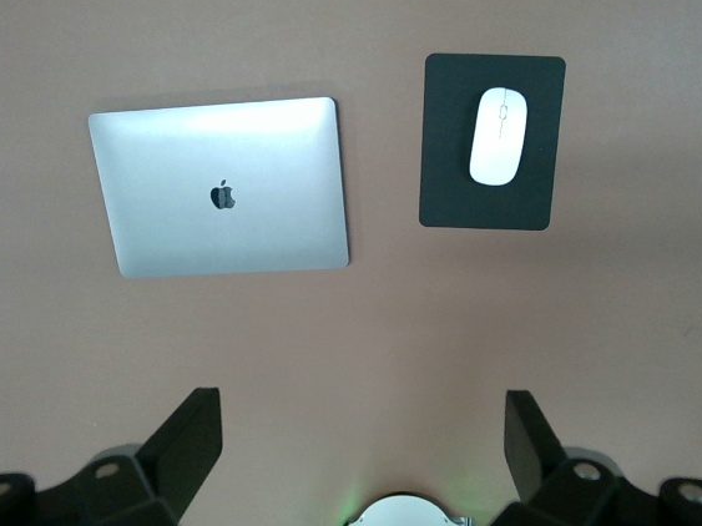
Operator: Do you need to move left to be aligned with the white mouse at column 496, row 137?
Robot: no
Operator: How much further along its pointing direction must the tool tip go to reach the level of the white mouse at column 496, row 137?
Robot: 40.4 cm
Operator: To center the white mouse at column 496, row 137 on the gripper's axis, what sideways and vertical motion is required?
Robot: 12.9 cm to the right, then 13.6 cm up
